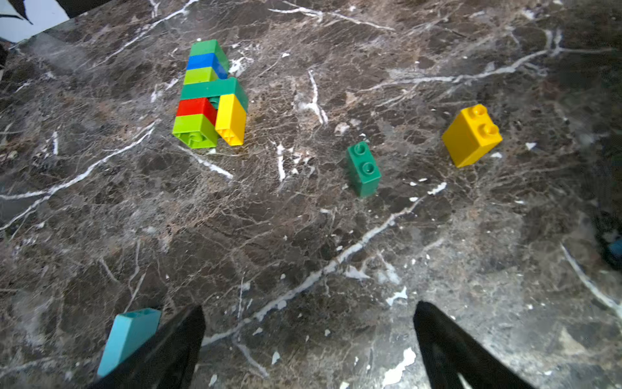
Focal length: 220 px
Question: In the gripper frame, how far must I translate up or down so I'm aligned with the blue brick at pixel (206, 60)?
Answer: up by 9.8 cm

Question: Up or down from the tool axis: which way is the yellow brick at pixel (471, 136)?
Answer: up

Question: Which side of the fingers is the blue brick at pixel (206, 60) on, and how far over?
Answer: left by 11.1 cm

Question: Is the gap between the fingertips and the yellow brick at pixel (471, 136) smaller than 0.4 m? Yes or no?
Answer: yes

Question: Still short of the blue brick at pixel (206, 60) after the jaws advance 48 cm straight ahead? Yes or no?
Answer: no

